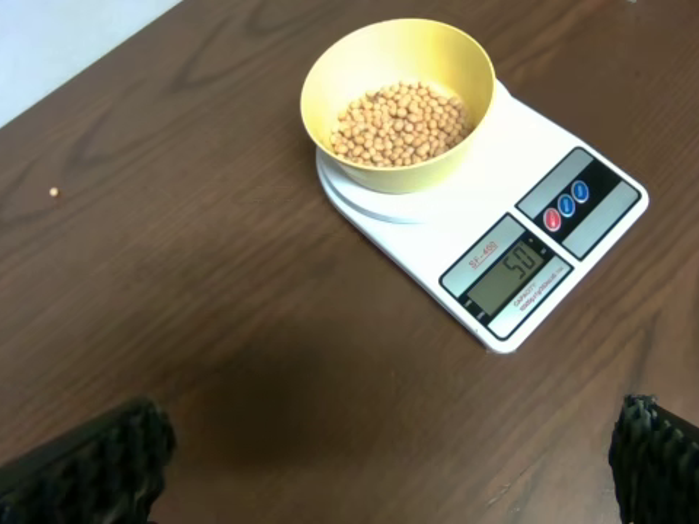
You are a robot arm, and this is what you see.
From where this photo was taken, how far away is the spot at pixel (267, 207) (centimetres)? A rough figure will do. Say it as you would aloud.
Thirty-seven centimetres
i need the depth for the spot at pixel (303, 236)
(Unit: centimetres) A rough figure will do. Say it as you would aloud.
Thirty-five centimetres
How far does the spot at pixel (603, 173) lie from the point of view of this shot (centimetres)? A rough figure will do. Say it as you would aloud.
Thirty centimetres
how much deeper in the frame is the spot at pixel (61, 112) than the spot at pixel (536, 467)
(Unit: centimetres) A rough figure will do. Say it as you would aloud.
Twenty-one centimetres
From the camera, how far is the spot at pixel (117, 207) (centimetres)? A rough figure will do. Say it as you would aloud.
Forty centimetres
